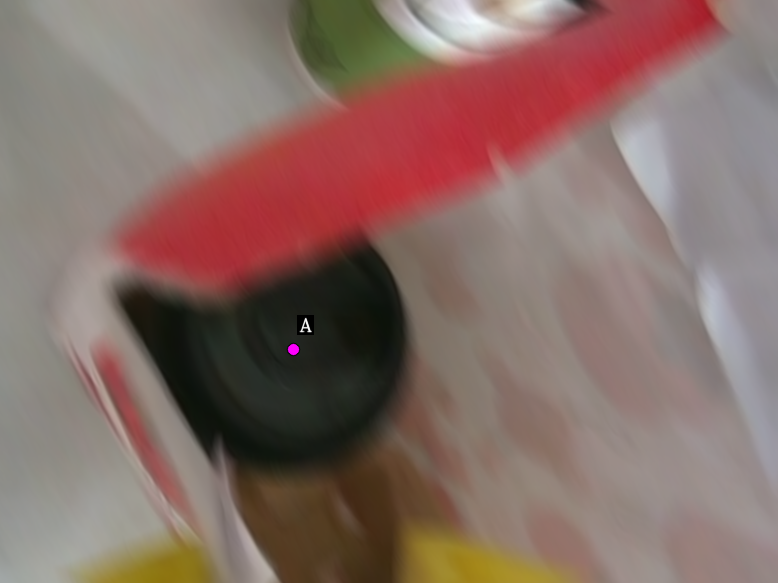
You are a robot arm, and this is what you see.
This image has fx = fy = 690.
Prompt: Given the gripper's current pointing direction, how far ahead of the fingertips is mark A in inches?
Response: 4.4 inches.

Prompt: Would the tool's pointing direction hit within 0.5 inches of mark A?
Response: No.

